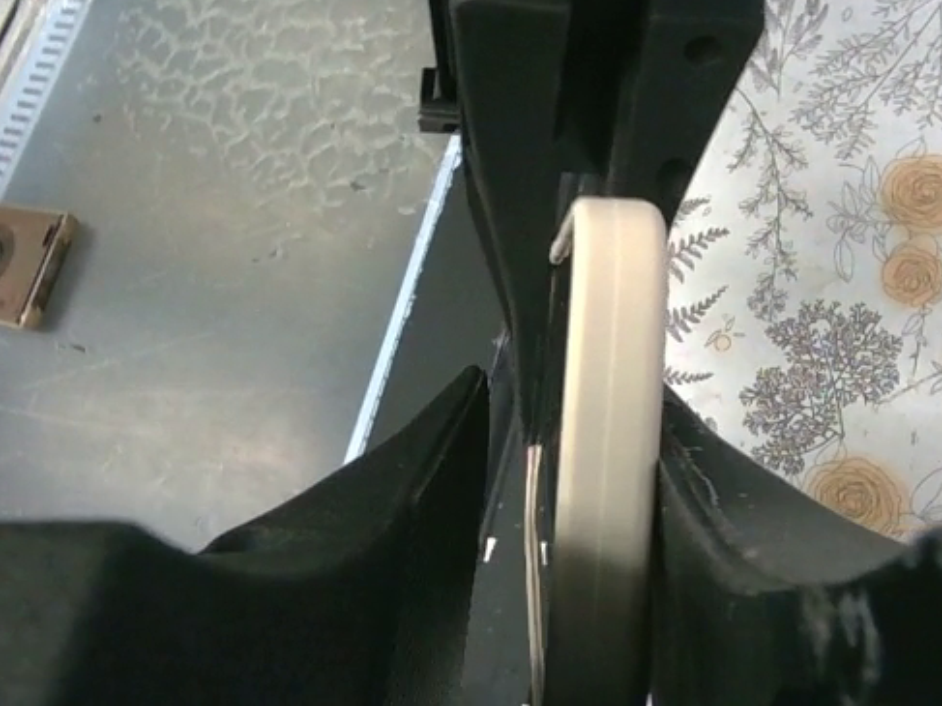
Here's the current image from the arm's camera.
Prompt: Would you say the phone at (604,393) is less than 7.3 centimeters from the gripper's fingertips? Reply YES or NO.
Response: YES

